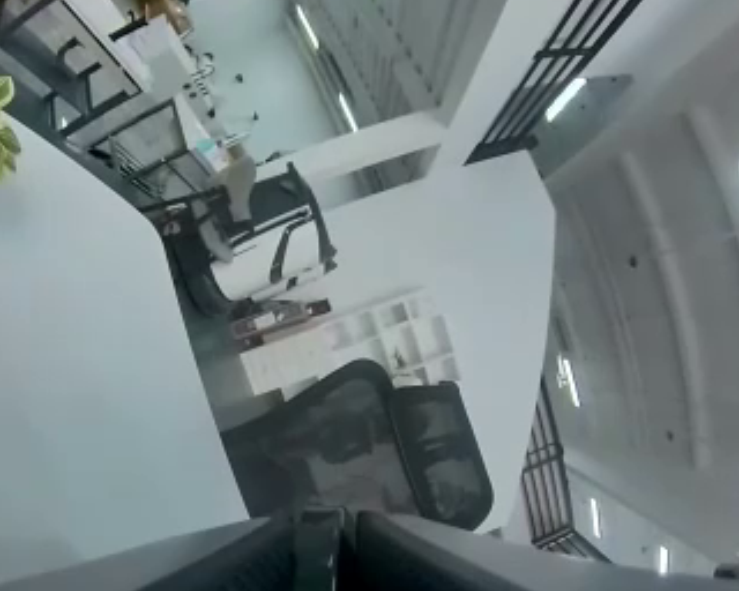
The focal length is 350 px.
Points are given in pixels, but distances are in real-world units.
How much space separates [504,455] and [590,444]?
5.681 metres

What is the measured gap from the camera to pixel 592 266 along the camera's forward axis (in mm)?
6454

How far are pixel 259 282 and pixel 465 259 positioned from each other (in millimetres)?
2249

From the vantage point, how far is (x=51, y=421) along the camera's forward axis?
173 millimetres

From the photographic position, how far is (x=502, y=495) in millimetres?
3507

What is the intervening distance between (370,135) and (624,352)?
20.611 ft

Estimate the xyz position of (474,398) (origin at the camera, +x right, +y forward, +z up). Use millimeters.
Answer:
(1122, 3557, -1057)

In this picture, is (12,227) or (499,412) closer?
(12,227)

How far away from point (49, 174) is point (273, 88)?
698.0 cm

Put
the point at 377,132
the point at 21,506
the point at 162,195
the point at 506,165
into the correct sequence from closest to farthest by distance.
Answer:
the point at 21,506
the point at 162,195
the point at 377,132
the point at 506,165

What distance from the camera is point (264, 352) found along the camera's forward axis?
290.6 cm

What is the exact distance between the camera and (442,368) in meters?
3.499

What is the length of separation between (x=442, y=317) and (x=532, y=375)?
122.5cm

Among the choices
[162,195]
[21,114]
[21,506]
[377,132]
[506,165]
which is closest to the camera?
[21,506]

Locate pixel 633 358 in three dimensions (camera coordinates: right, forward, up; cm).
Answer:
(502.3, 589.2, -105.6)

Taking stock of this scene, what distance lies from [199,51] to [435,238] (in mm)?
6092

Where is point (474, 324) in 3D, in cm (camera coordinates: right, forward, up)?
(110.1, 364.0, -28.8)

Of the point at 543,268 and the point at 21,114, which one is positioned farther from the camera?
the point at 543,268

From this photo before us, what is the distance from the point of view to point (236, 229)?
2.208 m

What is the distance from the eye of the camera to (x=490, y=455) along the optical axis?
3.526 metres

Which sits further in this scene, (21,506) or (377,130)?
(377,130)

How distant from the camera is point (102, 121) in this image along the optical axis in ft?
6.928

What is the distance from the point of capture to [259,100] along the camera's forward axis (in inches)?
234.17
